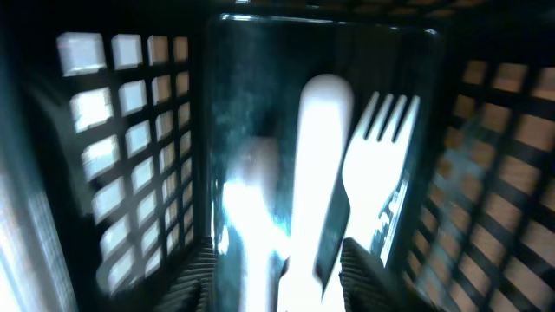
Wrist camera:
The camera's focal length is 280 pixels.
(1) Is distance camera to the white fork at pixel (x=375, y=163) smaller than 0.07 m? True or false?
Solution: False
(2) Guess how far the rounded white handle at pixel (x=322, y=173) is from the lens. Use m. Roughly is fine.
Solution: 0.13 m, roughly.
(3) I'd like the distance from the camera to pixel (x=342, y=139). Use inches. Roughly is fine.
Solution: Roughly 5 in.
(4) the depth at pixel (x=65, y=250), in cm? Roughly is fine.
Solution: It's 7 cm away.
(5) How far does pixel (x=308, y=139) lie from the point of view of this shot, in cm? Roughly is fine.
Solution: Pixel (x=308, y=139) sits about 13 cm away.
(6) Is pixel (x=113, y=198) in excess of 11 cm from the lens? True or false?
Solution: False
